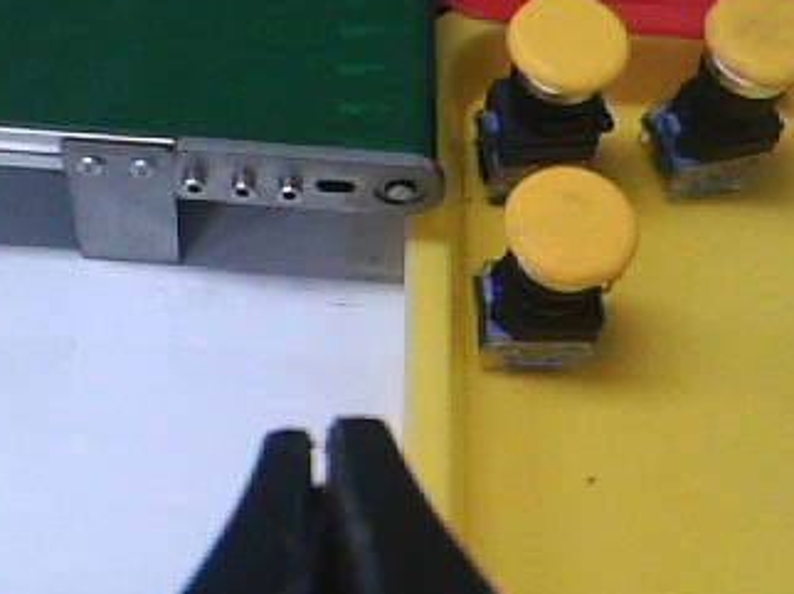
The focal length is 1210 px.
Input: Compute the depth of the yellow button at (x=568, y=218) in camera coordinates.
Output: 339 millimetres
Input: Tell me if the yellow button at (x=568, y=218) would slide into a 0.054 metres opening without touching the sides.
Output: yep
